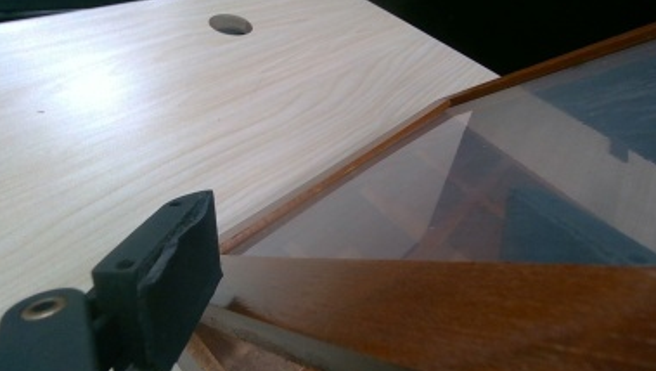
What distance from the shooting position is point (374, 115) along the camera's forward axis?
1.257 ft

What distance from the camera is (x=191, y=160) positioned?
0.937 feet

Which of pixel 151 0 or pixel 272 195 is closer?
pixel 272 195

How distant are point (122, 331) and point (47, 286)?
0.610 ft

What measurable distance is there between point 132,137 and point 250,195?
10.3 centimetres

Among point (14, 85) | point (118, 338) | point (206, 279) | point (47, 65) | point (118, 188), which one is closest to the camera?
point (118, 338)

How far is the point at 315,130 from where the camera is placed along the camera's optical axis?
344 mm

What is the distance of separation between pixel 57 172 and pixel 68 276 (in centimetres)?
8.2

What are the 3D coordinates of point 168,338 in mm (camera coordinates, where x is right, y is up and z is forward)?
(-29, -28, 67)

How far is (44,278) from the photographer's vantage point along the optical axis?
20.4 cm

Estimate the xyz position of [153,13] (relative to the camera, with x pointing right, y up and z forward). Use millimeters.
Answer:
(-194, 191, 414)

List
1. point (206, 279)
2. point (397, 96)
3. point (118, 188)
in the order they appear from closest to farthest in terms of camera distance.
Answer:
point (206, 279)
point (118, 188)
point (397, 96)

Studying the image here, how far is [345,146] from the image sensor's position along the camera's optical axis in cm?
34.0

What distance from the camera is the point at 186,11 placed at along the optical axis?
433 millimetres

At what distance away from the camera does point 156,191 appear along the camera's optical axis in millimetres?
259

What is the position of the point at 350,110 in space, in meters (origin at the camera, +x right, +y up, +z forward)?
(0.022, 0.076, 0.379)

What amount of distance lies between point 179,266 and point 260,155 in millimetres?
241

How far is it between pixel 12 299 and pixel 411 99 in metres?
0.377

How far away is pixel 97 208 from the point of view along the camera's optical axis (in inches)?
9.44

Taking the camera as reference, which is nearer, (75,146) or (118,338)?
(118,338)

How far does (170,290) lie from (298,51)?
15.91 inches

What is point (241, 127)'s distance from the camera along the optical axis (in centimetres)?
32.4

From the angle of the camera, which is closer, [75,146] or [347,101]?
[75,146]
